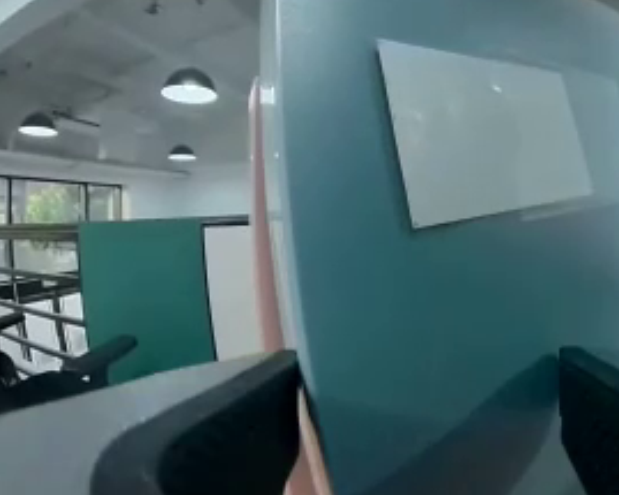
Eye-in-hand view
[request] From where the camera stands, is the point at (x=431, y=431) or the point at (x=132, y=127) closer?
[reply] point at (x=431, y=431)
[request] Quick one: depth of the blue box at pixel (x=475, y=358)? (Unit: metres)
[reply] 0.10
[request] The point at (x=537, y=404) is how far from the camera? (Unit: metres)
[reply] 0.10
